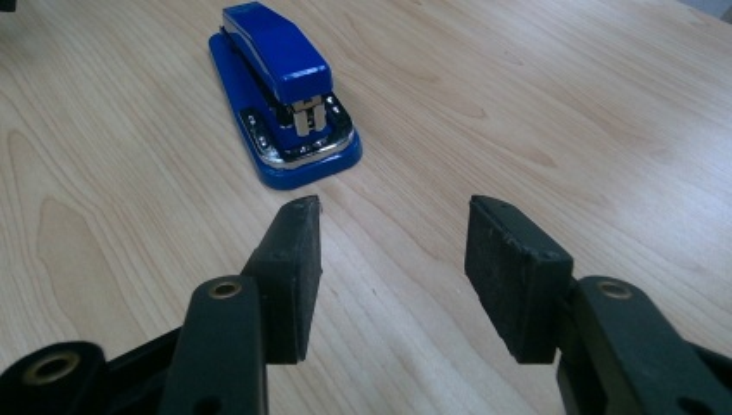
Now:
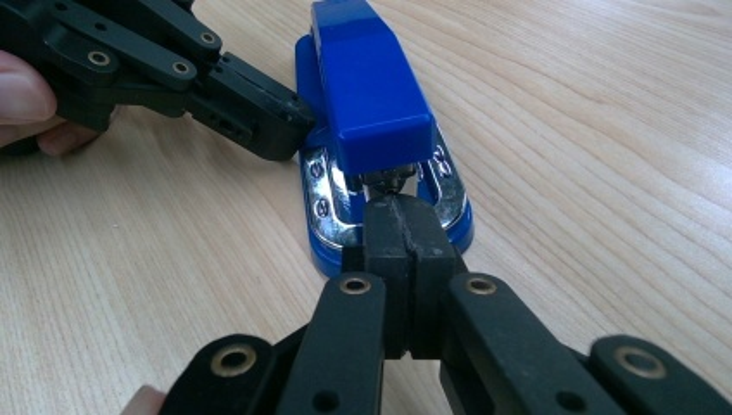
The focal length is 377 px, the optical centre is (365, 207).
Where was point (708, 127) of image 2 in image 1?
hidden
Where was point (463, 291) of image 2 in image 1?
on the gripper
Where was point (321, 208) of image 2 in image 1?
moved
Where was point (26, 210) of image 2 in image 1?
out of view
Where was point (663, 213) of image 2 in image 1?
[463, 391]
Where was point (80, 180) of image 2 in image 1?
out of view
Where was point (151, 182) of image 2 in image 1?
out of view
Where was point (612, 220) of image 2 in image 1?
[417, 398]
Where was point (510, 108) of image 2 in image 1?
[354, 258]
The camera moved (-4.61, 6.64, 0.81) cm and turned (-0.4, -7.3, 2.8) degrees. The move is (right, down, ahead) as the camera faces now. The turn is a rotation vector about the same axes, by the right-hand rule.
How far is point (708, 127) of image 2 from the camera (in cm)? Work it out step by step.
Match in image 1: hidden, so can't triangulate
Depth ~ 15.1 cm
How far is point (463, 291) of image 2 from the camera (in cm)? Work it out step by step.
Match in image 1: it moves with the camera, so can't triangulate
Depth ~ 6.9 cm
